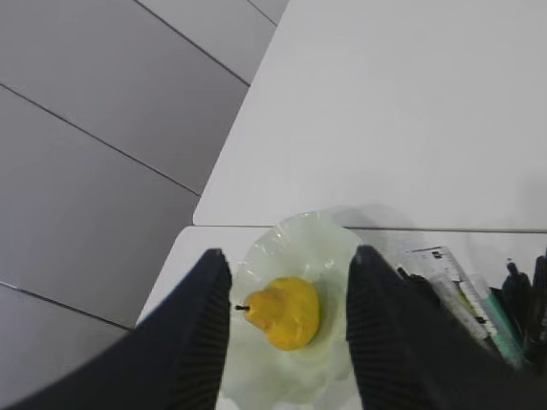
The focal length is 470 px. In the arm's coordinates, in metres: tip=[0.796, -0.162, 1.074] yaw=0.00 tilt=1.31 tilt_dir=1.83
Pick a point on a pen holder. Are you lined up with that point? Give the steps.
Pen holder: pixel (540, 333)
Spot straight below the gripper: below the image
Offset right in the image ≈ 0.007 m
Offset up in the image ≈ 0.041 m
Image right, in the arm's axes = (cos(yaw), sin(yaw)) = (cos(0.00), sin(0.00)) = (1.000, 0.000)
Image up, in the arm's axes = (-sin(yaw), cos(yaw)) = (0.000, 1.000)
Move = offset right * image right + offset up * image up = 0.007 * (1.000, 0.000) + 0.041 * (0.000, 1.000) = (0.007, 0.041) m
Goal = tip + move = (0.796, -0.162) + (0.007, 0.041) = (0.803, -0.121) m
Length of the move = sqrt(0.007^2 + 0.041^2) = 0.042 m
Lined up (within 0.02 m)? 0.042 >= 0.02, so no
